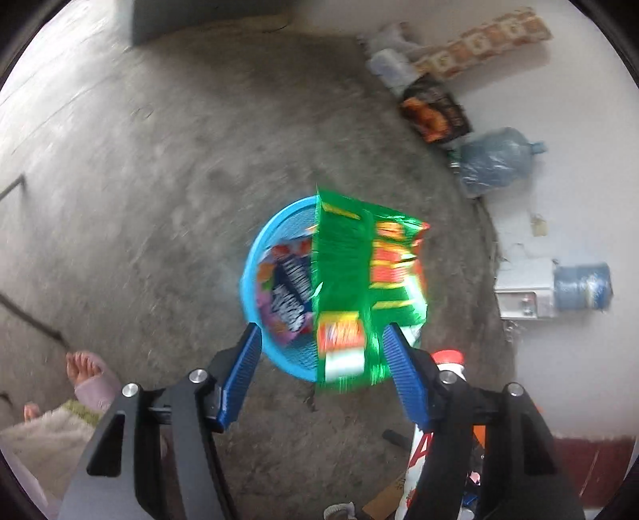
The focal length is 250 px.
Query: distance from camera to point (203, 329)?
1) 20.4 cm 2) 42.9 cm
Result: 2
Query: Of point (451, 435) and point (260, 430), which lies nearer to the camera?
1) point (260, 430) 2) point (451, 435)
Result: 2
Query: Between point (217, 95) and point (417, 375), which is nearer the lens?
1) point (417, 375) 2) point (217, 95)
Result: 1
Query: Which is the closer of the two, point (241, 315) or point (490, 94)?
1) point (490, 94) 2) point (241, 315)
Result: 2
